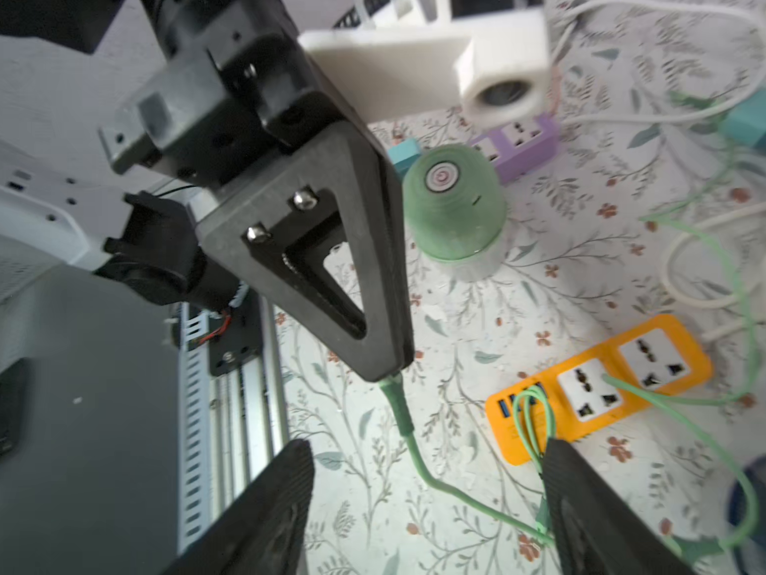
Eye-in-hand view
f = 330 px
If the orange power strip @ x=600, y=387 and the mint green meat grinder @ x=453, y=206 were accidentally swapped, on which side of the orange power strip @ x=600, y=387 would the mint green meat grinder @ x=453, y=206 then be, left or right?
right
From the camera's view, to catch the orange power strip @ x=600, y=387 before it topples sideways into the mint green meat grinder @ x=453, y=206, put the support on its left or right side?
left
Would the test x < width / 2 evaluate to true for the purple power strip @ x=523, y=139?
no
